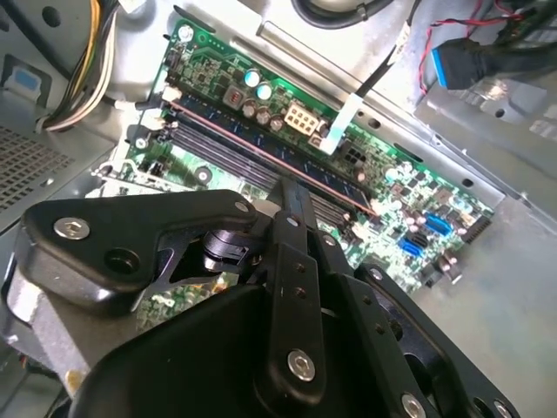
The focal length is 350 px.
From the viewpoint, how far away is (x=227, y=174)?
0.758ft

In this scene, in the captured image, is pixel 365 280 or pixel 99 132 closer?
pixel 365 280

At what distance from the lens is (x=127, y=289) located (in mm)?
64

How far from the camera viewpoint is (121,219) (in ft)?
0.259

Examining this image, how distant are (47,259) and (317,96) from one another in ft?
0.591

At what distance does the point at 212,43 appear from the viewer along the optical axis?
0.191 metres

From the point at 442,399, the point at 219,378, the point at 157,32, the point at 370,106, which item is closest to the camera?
the point at 219,378

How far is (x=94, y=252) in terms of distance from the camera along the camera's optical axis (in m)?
0.067

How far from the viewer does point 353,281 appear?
0.096 m

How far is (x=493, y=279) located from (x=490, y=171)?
0.394ft

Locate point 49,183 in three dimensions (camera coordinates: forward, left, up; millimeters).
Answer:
(168, 112, 12)

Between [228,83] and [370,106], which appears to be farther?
[370,106]

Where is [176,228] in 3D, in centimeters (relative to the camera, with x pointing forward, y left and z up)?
(8.7, 2.6, -0.5)

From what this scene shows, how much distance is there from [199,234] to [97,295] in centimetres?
3.7

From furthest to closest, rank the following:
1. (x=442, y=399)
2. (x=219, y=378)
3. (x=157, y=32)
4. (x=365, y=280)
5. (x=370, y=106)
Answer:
(x=370, y=106), (x=157, y=32), (x=365, y=280), (x=442, y=399), (x=219, y=378)

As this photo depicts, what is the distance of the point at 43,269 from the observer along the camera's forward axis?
0.211ft

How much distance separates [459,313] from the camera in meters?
0.240

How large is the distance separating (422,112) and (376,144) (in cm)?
3.3

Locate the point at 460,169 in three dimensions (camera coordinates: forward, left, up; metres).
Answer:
(0.240, -0.129, 0.027)

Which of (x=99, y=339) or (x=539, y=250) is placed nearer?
(x=99, y=339)

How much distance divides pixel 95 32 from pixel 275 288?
188mm

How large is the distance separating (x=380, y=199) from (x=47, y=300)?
212 mm

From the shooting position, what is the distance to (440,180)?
0.234 meters
